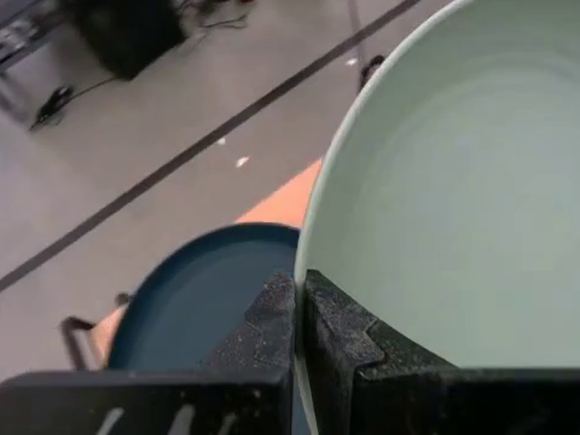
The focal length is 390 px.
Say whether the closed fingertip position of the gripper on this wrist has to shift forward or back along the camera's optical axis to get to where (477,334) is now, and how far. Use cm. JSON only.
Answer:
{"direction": "forward", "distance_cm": 2.9}

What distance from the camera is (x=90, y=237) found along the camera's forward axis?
65.21 inches

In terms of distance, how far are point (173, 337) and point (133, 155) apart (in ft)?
5.75

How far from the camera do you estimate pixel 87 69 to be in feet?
7.71

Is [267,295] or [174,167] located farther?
[174,167]

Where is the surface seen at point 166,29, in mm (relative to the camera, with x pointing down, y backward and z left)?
(-1149, -2348, 759)

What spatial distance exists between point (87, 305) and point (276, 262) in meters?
1.45

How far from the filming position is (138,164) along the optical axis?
1825 mm

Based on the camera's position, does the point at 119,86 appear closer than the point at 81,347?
No

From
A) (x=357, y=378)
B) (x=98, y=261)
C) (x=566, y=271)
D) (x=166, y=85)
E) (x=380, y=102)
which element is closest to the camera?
(x=357, y=378)

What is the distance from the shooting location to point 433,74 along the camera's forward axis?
0.12 metres

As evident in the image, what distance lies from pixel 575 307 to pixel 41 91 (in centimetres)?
287.7

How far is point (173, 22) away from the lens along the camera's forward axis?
235.6 cm

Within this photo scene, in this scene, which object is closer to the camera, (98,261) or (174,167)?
(98,261)

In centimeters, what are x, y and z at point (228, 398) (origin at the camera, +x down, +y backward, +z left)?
(1.7, -3.5, 0.6)

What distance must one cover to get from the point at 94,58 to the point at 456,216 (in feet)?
9.14

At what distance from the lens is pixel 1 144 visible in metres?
2.16

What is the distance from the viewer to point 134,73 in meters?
2.37

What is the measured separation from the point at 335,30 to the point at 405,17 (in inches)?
13.08

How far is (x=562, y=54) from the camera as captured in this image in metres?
0.14

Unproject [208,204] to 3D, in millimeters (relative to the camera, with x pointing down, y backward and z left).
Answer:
(-52, -1596, 337)

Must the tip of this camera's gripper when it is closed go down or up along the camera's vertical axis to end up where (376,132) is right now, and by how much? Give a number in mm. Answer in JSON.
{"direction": "up", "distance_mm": 46}

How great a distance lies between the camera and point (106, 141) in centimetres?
196.3

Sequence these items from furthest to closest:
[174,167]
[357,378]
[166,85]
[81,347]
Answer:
1. [166,85]
2. [174,167]
3. [81,347]
4. [357,378]

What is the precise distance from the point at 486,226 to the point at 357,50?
1.91 m

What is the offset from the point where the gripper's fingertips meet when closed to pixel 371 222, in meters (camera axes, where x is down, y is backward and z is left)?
(-0.018, -0.017, -0.022)

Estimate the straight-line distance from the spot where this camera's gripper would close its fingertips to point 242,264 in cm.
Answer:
21.5
